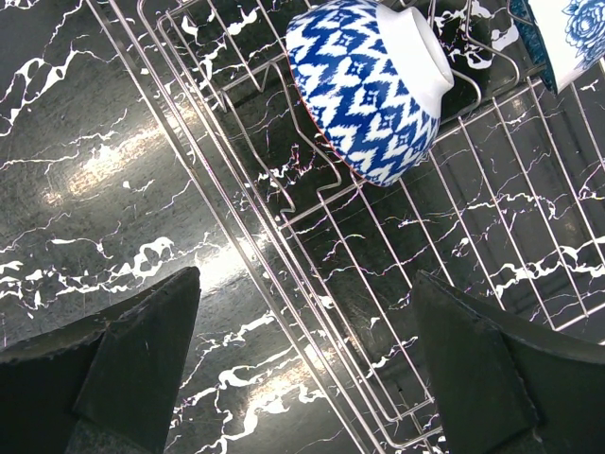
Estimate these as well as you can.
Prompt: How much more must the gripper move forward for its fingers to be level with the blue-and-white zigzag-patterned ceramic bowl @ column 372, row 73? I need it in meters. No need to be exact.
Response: Approx. 0.09 m

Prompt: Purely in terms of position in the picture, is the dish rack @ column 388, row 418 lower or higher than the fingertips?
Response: Lower

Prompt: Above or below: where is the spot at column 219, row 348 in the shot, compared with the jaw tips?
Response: Below

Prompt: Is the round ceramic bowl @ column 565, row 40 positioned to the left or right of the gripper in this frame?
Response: Right

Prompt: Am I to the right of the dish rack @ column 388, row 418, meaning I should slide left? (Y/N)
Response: N

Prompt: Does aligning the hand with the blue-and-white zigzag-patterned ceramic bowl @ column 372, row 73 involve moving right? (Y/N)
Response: Y

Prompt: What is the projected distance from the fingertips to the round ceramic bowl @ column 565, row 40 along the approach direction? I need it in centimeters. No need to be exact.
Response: Approx. 11 cm

